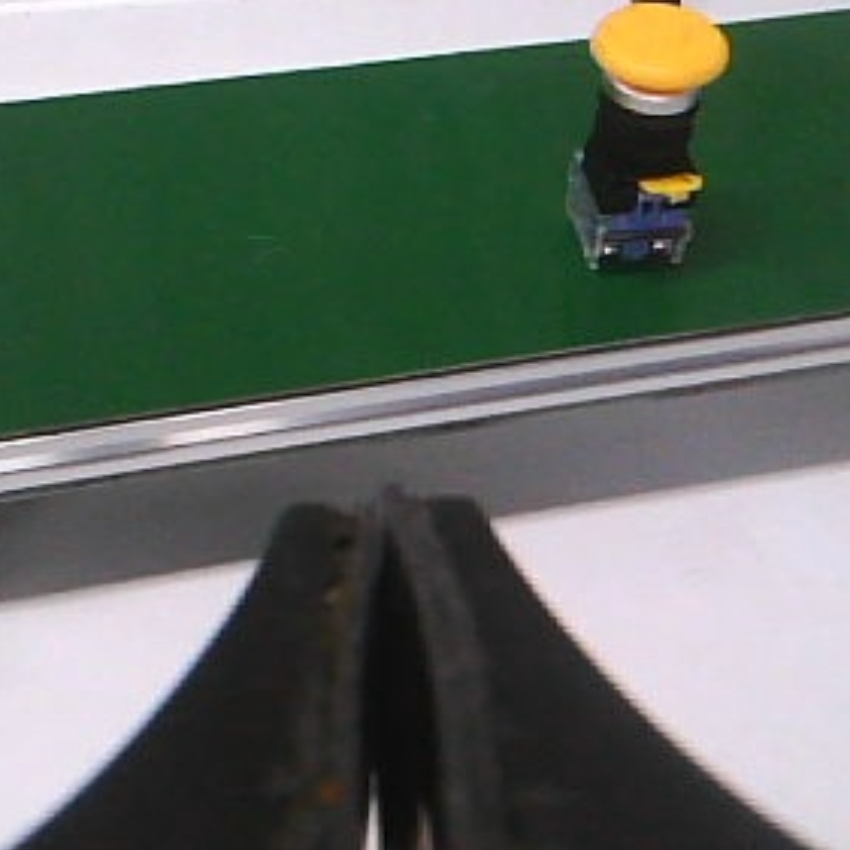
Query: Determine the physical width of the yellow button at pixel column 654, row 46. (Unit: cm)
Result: Somewhere near 3.6 centimetres.
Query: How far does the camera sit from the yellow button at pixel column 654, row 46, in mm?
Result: Somewhere near 411 millimetres.
